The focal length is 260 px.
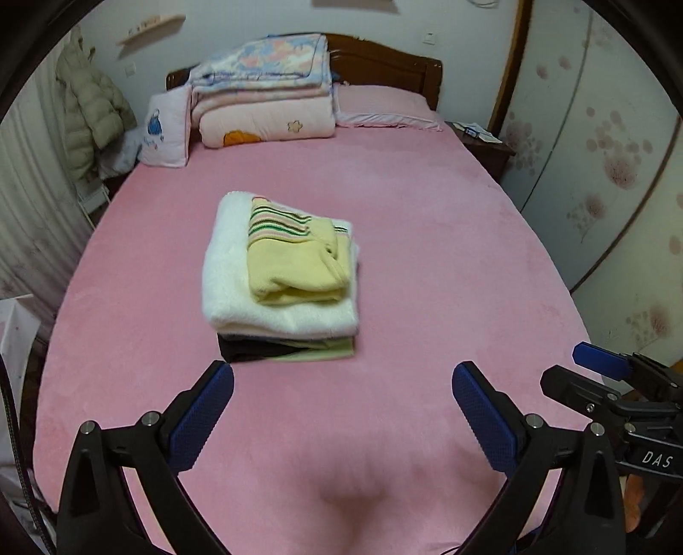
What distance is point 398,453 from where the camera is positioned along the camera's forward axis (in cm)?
36.1

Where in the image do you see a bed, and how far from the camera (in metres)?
(427,256), 0.656 metres

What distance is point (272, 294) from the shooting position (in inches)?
14.82

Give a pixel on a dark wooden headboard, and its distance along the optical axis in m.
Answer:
(384, 64), 1.202 m

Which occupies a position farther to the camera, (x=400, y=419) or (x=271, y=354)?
(x=271, y=354)

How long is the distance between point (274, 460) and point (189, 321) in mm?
338

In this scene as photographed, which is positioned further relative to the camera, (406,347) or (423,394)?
(406,347)

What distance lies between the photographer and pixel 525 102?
121.3 cm

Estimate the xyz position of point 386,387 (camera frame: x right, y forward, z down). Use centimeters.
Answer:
(8.2, 44.1, 19.7)

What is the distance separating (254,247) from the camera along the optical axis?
382mm

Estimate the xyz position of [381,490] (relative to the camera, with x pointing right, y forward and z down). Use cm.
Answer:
(6.5, 31.8, 34.0)

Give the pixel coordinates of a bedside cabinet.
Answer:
(482, 145)

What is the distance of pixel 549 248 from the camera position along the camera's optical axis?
1279 mm

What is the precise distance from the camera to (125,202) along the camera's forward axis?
30.83 inches

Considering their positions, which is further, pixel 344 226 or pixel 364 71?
pixel 364 71

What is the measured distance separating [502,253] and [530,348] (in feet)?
1.025

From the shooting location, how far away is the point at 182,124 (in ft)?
2.756

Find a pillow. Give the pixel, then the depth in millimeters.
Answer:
(380, 107), 1208 millimeters

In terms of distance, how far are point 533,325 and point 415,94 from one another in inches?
58.10

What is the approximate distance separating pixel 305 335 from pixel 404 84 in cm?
165.5

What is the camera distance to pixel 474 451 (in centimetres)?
35.4
